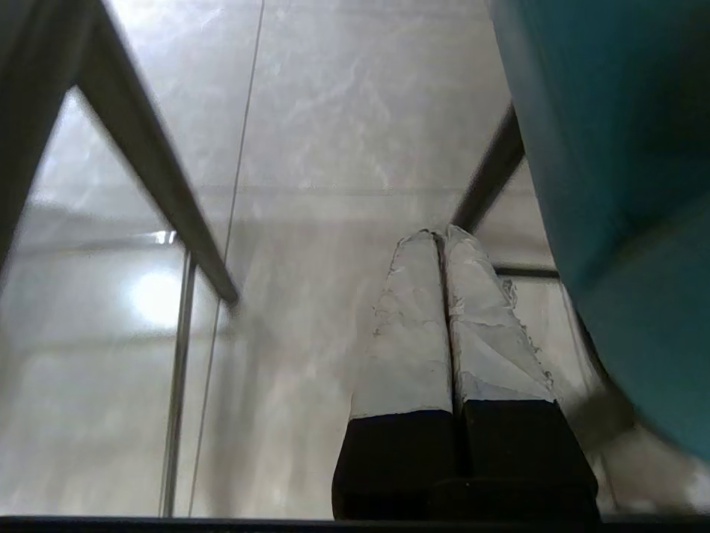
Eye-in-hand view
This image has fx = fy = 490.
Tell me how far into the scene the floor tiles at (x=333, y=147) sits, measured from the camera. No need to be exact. Depth: 42 inches.
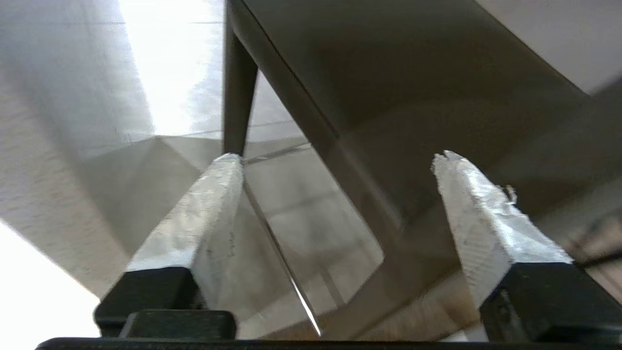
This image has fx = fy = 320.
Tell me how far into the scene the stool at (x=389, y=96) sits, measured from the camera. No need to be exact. Depth: 13 inches.
